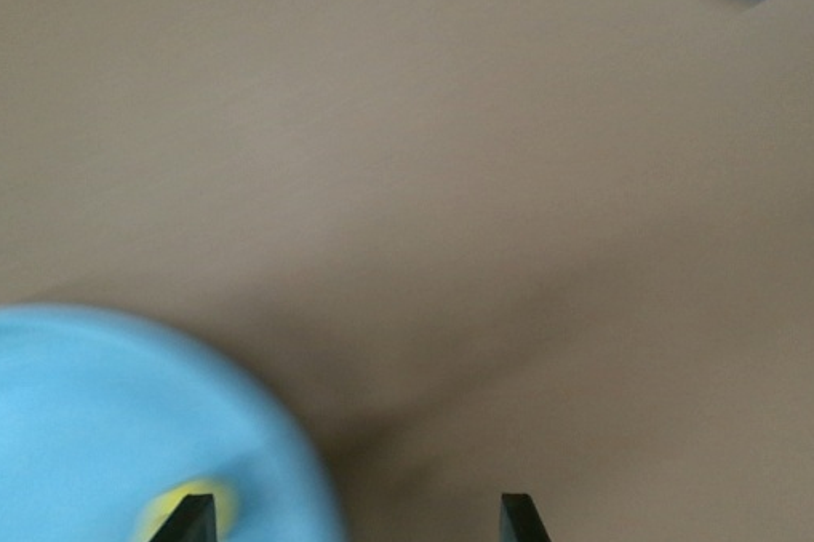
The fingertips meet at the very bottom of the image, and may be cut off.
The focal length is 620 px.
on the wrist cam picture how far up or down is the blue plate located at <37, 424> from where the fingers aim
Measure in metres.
up 0.008 m
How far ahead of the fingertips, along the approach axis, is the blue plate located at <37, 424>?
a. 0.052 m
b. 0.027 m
a. 0.052 m
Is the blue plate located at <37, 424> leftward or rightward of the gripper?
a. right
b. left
b. left
